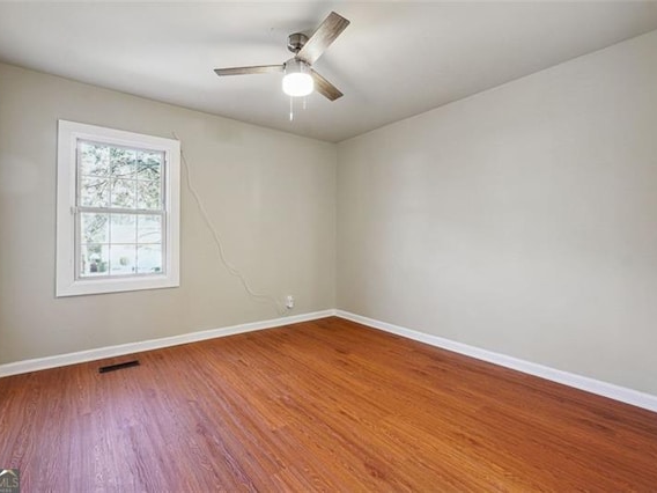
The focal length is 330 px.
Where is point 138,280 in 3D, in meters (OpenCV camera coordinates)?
(-1.94, 0.35, 3.27)

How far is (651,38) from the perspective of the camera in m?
2.31

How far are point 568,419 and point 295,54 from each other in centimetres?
307

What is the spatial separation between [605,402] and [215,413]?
108 inches

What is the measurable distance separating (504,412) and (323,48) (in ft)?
8.79

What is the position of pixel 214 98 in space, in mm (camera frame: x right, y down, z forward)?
(-1174, -1513, 3315)

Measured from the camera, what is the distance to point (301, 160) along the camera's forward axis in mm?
4555

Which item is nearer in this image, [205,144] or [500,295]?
[500,295]

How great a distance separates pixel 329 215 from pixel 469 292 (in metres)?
2.27

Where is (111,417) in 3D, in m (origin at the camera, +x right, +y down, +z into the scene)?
(-1.41, 1.11, 2.08)

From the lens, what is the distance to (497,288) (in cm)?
313

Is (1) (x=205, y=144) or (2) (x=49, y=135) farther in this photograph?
(1) (x=205, y=144)

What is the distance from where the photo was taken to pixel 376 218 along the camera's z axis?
431cm

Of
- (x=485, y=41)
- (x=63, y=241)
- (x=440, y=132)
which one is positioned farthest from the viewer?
(x=440, y=132)

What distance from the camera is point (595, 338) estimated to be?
2.57m

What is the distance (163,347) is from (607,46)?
4649mm

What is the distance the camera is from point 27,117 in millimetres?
2715

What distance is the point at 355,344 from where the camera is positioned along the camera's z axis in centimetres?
363

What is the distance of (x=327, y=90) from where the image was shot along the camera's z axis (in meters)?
2.57

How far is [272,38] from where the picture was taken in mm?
2350

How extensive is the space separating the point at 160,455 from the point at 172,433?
197 millimetres

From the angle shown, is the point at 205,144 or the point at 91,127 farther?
the point at 205,144

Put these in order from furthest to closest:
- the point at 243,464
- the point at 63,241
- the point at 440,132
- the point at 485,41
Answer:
the point at 440,132
the point at 63,241
the point at 485,41
the point at 243,464
